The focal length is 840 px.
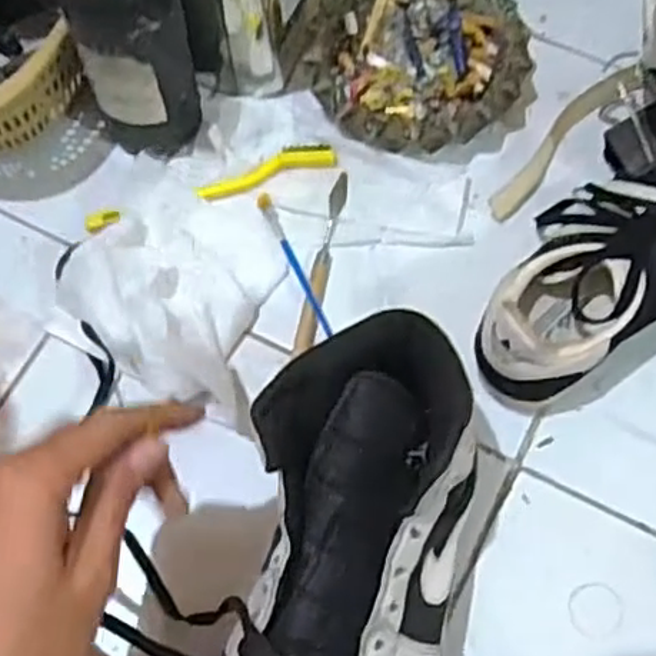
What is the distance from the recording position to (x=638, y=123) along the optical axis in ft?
1.75

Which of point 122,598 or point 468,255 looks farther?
point 468,255

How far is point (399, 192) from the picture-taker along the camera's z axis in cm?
56.1

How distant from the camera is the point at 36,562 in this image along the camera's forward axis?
0.28m

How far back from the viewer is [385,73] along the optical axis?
1.832ft

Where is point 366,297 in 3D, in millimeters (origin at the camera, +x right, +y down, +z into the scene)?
(25, -19, 543)

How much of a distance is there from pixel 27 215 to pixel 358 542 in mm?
334

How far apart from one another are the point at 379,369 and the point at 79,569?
17.7 cm

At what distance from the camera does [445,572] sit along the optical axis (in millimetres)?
404

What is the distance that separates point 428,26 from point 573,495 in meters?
0.33

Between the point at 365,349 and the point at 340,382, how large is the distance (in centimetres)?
2.0

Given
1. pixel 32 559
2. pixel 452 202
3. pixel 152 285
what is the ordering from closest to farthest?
pixel 32 559 < pixel 152 285 < pixel 452 202

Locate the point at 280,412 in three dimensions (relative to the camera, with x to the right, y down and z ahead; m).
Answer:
(-0.022, 0.039, 0.386)

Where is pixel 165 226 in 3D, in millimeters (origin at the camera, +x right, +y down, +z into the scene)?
(-105, -66, 544)

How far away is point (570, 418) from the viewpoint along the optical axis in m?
0.51

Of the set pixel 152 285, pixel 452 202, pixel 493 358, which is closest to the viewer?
pixel 493 358

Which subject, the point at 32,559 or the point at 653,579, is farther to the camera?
the point at 653,579

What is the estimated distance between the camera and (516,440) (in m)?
0.51

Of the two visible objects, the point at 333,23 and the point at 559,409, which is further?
the point at 333,23

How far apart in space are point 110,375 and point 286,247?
13.9cm

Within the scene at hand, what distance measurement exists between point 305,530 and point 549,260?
0.21 metres

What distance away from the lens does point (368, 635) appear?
1.191ft

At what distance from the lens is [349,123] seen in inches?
21.87
